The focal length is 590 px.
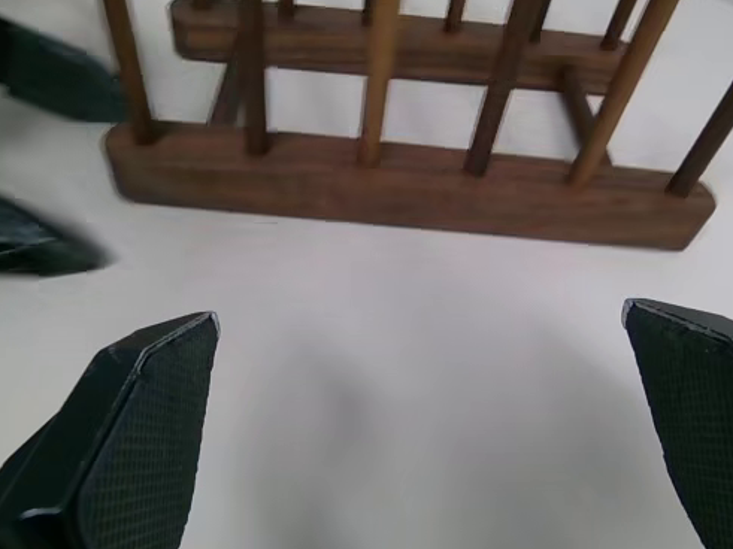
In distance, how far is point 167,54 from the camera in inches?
10.61

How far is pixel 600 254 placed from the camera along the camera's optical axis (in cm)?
20.5

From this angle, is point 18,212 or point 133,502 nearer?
point 133,502

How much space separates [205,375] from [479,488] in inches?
3.05

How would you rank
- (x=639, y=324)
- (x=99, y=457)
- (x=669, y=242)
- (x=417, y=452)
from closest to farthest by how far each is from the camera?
(x=99, y=457) → (x=639, y=324) → (x=417, y=452) → (x=669, y=242)

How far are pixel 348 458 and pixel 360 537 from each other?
1.9 cm

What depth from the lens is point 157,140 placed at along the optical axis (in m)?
0.197

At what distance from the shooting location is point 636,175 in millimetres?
208

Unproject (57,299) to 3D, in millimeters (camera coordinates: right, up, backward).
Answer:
(-90, -7, -170)

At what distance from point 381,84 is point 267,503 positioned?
0.399ft

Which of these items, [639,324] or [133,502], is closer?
[133,502]

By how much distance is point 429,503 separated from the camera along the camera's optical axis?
138 mm

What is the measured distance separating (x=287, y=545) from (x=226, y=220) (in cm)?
11.0

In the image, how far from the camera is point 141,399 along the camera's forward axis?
7.0 cm

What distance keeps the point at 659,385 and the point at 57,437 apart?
0.085 meters

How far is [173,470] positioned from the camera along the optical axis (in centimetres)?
7.9

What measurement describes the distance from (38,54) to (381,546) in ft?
0.659

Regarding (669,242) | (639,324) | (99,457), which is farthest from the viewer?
(669,242)

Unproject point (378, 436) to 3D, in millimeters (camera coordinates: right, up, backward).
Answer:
(3, -41, -148)

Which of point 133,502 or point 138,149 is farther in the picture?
point 138,149

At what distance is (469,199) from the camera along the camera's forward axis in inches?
7.77

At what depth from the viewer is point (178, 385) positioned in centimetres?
8.3

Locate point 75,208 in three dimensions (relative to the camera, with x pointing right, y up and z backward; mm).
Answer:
(-97, 22, -195)
